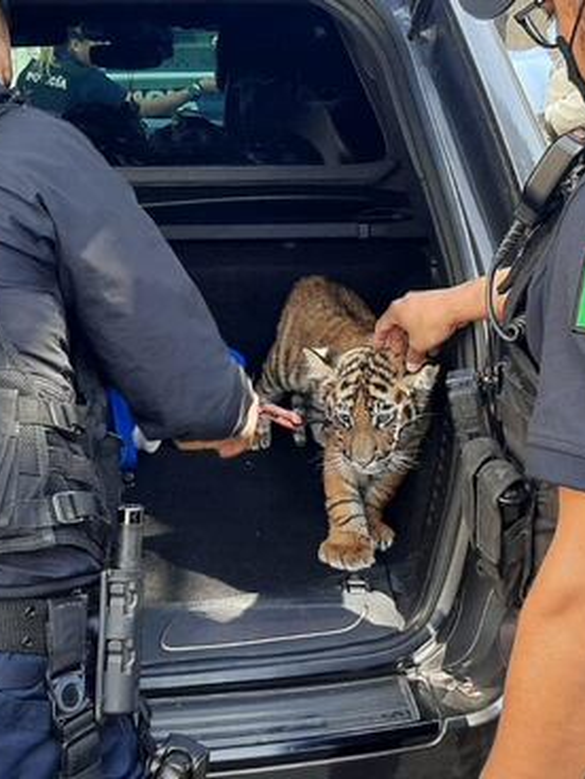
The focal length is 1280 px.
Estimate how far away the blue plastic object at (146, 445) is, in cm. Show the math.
Opposite edges: (120, 466), (244, 355)
Actual span ≈ 26.7 cm
Span in pixels = √((244 - 120)² + (466 - 355)²) = 166 px
Distance = focal length × actual span / span in pixels = 1280 × 26.7 / 166 = 205.9 cm
